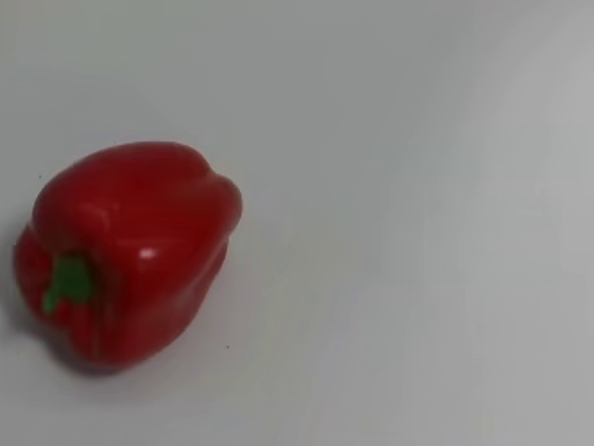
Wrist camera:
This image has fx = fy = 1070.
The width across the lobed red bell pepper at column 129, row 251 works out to 3.5 inches.
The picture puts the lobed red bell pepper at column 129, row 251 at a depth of 14.6 inches.
